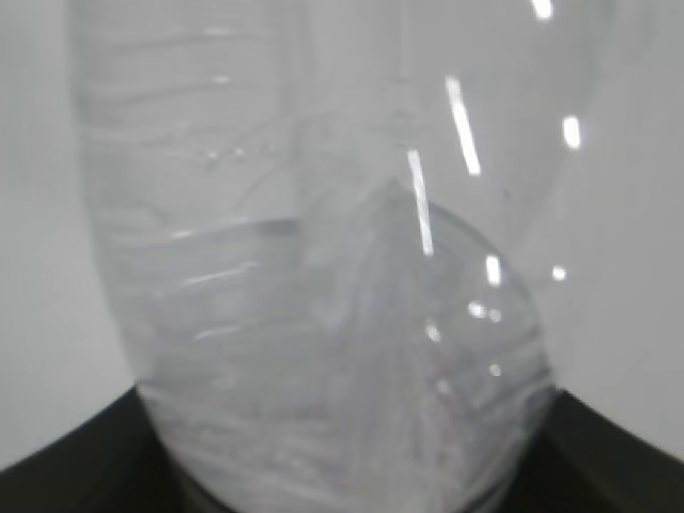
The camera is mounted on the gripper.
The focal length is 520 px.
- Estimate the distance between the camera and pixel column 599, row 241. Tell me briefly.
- 34.9 centimetres from the camera.
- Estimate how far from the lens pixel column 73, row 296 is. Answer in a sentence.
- I'd say 40.0 centimetres.
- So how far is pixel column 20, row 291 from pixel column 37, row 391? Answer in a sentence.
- I'd say 7.2 centimetres.
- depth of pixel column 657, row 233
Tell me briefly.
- Roughly 34.1 centimetres.
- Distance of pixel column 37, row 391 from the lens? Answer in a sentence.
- The depth is 36.6 centimetres.
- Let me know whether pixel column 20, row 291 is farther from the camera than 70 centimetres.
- no
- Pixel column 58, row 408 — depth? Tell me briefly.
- Roughly 38.5 centimetres from the viewpoint.
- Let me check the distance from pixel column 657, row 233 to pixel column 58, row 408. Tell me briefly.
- About 43.2 centimetres, straight-line.
